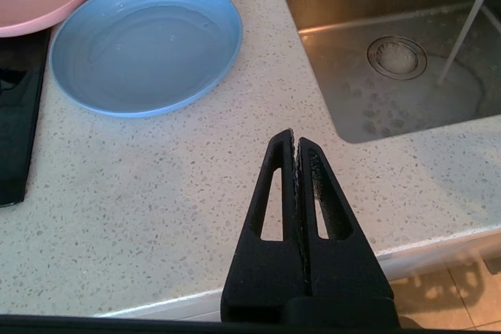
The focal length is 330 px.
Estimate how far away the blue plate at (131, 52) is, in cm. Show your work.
Real size ≈ 20.5 cm
Opposite edges: (54, 79), (239, 15)
Size in the image = √((239 - 54)² + (79 - 15)²) = 196 px
Depth = focal length · real size / size in the image = 330 · 20.5 / 196 = 34.5 cm
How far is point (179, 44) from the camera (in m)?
0.379
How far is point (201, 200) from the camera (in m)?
0.294
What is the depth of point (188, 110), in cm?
33.7
